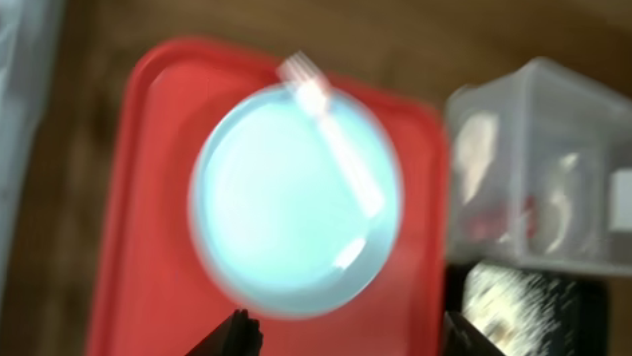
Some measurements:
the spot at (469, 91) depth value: 44 centimetres
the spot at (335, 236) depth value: 38 centimetres
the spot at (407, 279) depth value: 42 centimetres
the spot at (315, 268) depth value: 37 centimetres
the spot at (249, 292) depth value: 34 centimetres
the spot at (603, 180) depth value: 57 centimetres
